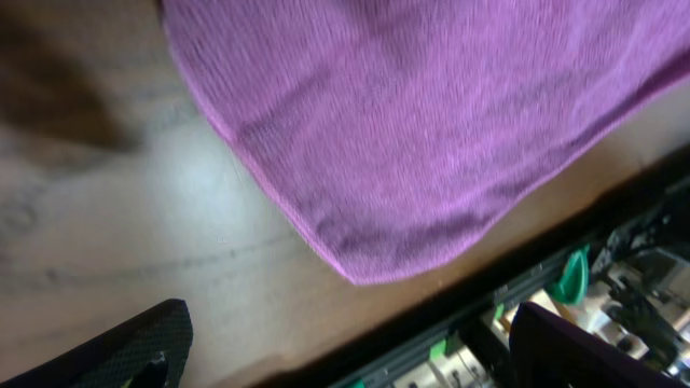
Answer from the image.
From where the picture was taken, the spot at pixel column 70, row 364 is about 6.1 cm away.
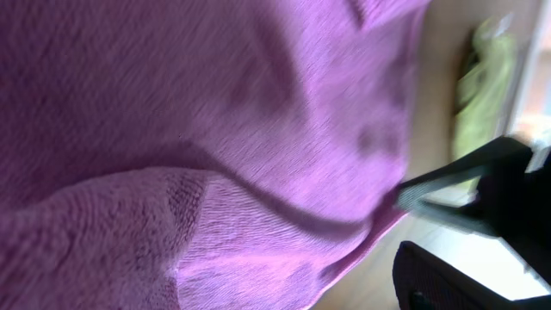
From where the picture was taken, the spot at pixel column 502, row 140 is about 16.2 cm away.
